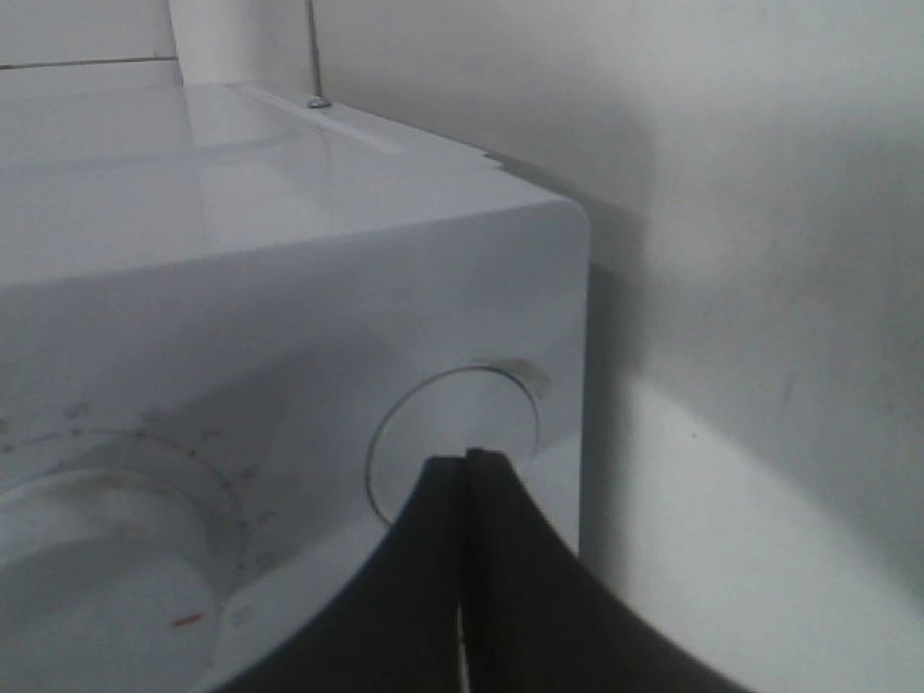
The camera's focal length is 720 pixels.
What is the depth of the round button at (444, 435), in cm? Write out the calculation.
True span ≈ 3.3 cm
Opposite edges: (367, 468), (531, 400)
Span in pixels = √((531 − 367)² + (468 − 400)²) = 178 px
Depth = focal length × true span ÷ span in pixels = 720 × 3.3 ÷ 178 = 13.3 cm
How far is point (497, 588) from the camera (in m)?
0.078
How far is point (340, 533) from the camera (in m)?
0.126
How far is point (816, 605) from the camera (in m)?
0.118
